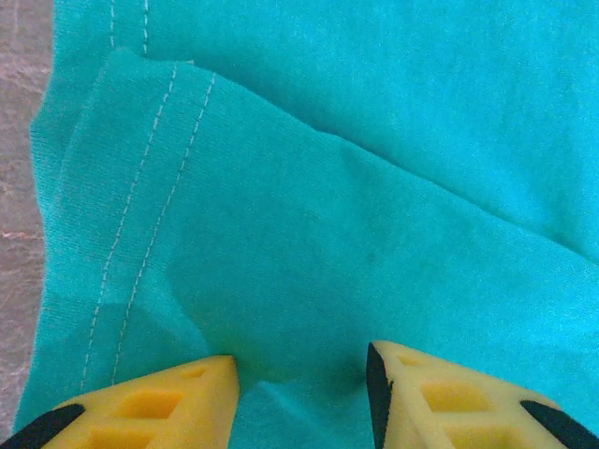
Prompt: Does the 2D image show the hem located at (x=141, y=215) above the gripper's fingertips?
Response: yes

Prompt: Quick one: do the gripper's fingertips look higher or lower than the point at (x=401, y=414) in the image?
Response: higher

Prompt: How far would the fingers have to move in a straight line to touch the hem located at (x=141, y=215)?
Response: 5.2 cm

